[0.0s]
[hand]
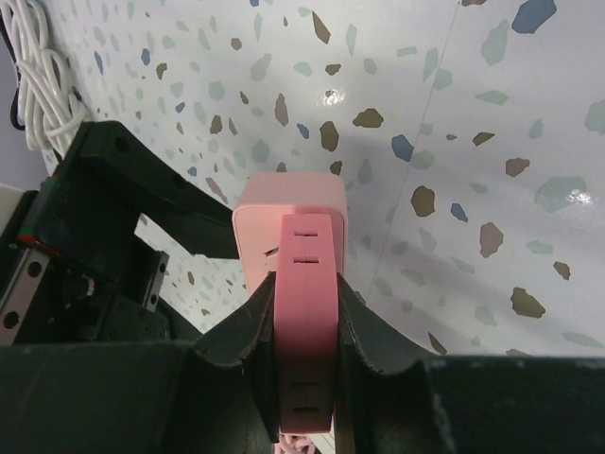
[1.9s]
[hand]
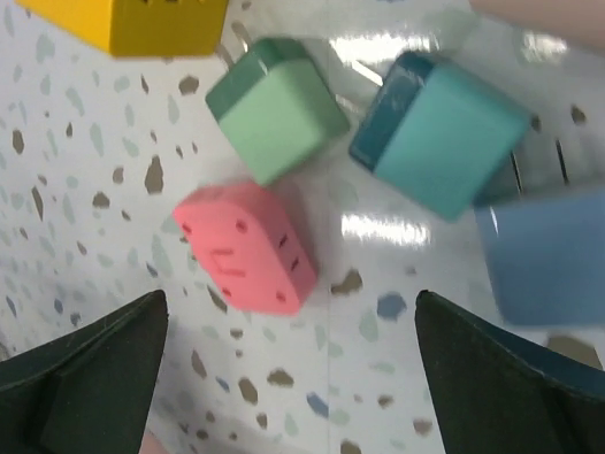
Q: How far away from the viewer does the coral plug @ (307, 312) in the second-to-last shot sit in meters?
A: 0.099
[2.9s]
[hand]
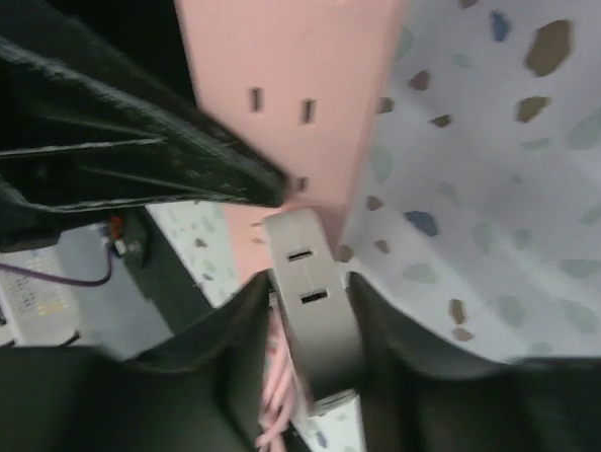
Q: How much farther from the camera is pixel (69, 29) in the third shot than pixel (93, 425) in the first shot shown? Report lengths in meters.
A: 0.056
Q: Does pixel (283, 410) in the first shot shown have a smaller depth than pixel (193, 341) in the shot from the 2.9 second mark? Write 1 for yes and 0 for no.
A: 0
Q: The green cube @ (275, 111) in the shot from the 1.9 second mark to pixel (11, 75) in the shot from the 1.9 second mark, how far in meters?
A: 0.233
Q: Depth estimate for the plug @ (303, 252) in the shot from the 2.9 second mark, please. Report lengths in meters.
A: 0.114
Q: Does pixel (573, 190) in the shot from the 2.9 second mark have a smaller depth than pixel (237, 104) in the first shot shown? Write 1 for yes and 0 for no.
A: 1
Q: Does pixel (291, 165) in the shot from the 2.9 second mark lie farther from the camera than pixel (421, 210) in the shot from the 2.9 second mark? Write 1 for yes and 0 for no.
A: 0
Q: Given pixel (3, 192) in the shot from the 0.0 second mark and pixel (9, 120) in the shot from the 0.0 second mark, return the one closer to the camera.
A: pixel (3, 192) in the shot from the 0.0 second mark
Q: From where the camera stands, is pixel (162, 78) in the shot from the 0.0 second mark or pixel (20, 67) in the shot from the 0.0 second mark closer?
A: pixel (162, 78) in the shot from the 0.0 second mark
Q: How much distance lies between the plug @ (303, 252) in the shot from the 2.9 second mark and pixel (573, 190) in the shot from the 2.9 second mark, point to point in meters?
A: 0.109
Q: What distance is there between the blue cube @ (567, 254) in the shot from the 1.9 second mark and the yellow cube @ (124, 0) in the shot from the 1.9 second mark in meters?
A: 0.164
